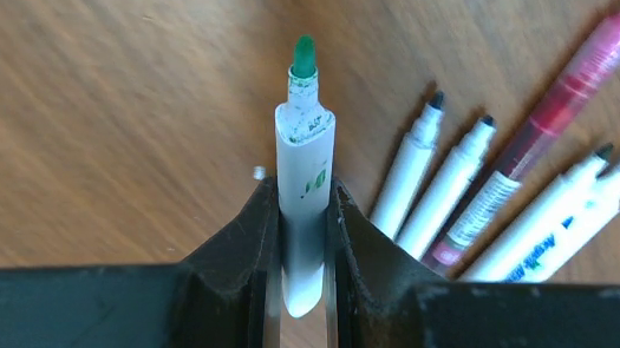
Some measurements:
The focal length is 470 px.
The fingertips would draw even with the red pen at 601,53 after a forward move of 0.9 cm.
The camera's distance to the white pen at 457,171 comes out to 14.0 cm.
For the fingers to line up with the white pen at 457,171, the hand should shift 4.7 cm to the right.
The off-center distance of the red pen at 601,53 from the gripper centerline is 7.7 cm to the right.
